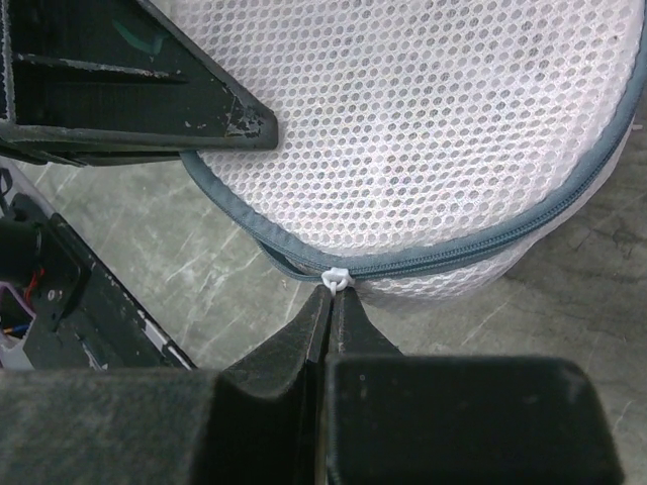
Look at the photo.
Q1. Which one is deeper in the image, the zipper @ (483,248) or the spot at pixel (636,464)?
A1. spot at pixel (636,464)

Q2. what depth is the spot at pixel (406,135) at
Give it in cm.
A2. 13.4

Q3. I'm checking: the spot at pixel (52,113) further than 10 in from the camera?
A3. No

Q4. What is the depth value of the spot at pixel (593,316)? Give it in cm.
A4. 18.8

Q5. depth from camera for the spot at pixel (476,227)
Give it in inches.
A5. 4.8

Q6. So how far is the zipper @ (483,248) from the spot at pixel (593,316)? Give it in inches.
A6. 4.2

